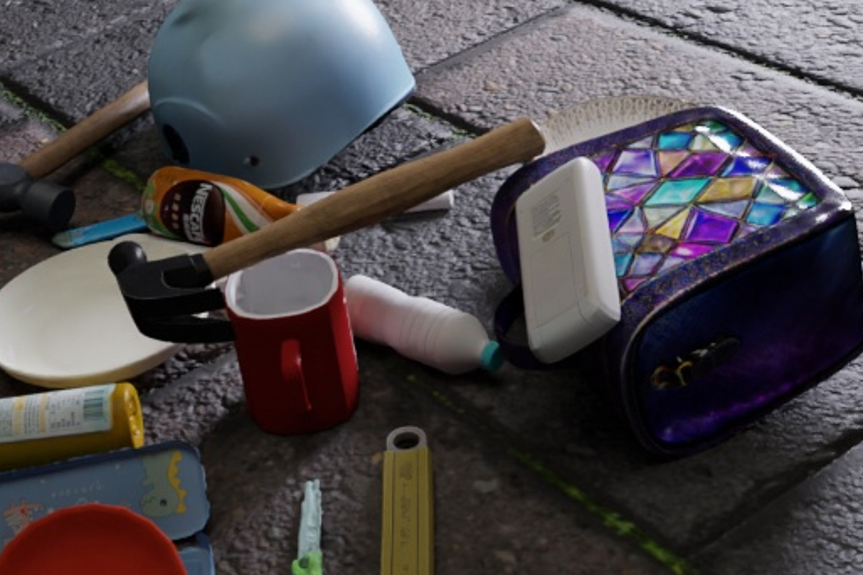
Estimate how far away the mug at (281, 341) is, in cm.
104.2
